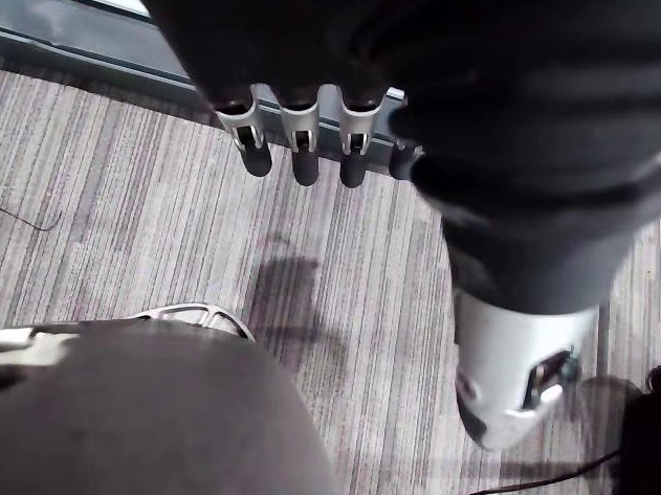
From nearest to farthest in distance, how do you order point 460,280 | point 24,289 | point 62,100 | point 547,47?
1. point 547,47
2. point 460,280
3. point 24,289
4. point 62,100

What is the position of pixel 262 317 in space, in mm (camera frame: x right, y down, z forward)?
(-121, 126, 569)

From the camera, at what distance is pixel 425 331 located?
2.013 feet

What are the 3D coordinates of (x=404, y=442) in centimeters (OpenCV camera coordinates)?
(14.0, 36.6, 58.4)

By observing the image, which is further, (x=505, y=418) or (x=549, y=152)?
(x=505, y=418)

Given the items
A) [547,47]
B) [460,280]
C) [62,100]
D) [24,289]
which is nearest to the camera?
[547,47]

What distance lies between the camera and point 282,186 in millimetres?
603

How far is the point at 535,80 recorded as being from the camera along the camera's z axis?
0.163 ft

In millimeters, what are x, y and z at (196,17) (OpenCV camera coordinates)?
(-30, -51, 73)

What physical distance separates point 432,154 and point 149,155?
24.47 inches

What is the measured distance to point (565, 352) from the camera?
8.3 cm

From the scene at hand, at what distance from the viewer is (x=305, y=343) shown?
0.576 meters

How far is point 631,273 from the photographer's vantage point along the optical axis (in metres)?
0.709

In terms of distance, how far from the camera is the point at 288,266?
587 millimetres

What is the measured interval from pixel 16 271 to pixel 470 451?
0.855 meters

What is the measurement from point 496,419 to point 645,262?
923mm

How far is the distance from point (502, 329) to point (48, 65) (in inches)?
29.80

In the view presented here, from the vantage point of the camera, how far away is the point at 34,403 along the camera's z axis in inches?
5.08

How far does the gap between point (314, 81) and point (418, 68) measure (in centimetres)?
3.8

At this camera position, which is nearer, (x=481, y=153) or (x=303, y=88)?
(x=481, y=153)

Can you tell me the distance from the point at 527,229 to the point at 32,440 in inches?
6.69

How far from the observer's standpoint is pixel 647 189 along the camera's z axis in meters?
0.055

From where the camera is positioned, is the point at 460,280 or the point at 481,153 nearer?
the point at 481,153
